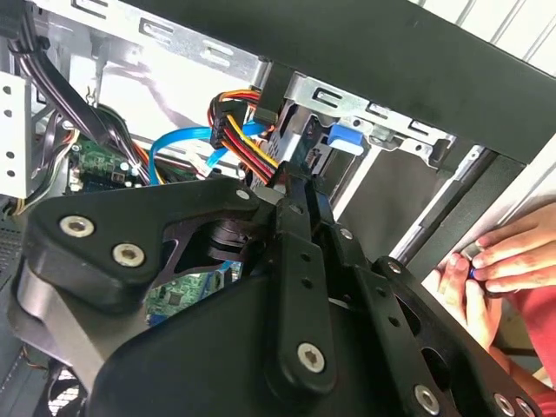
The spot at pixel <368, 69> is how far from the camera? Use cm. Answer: Roughly 13.2 cm from the viewpoint.
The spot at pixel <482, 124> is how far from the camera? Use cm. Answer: Roughly 14.8 cm from the viewpoint.
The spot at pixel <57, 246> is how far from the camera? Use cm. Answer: Roughly 6.6 cm from the viewpoint.
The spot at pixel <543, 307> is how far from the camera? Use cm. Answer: Roughly 59.2 cm from the viewpoint.
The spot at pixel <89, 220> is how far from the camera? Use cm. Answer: Roughly 7.5 cm from the viewpoint.
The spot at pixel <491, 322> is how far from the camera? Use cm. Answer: Roughly 45.0 cm from the viewpoint.
